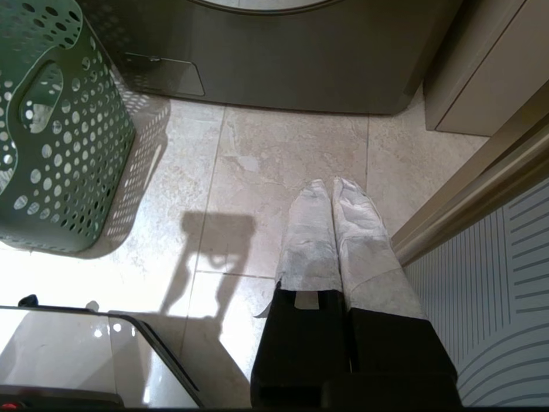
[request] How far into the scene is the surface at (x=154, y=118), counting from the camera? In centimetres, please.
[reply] It's about 83.2 cm away.
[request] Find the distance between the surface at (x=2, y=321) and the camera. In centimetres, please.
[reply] Close to 47.2 cm.
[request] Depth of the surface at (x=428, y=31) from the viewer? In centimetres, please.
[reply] 57.7 cm from the camera.
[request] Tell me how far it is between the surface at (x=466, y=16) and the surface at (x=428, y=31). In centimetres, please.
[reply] That's roughly 8.9 cm.
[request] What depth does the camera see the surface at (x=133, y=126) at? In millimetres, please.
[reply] I'd estimate 791 mm.
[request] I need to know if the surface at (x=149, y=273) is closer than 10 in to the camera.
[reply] no
